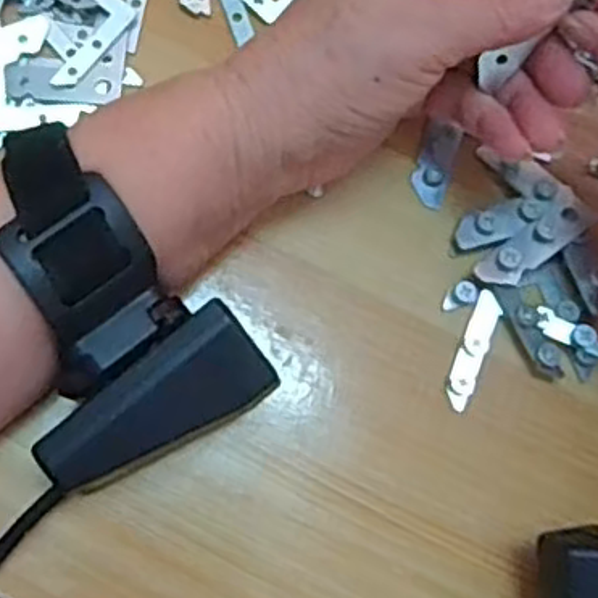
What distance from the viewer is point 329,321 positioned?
12.65 inches

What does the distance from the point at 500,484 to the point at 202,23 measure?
190mm

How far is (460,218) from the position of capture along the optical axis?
0.334 meters

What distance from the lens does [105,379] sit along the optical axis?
0.267 m

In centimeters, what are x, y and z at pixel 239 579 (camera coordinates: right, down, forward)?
(-2.0, 8.4, 29.8)

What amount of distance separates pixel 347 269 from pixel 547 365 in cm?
7.1

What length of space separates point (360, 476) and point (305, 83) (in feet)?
0.423

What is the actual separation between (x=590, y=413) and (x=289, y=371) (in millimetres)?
101

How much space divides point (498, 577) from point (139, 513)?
0.113 m

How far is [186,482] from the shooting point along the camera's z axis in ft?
0.993

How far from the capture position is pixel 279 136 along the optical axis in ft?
0.875

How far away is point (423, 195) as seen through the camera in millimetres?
336

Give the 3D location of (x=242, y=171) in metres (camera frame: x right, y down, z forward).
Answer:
(-0.017, -0.038, 0.268)

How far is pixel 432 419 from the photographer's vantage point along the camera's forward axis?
31.9 centimetres

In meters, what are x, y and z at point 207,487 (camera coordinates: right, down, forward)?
(-0.030, 0.059, 0.303)

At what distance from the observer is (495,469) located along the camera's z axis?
31.8 cm

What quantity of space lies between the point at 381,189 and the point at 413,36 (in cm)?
8.2

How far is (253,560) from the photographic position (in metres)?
0.300
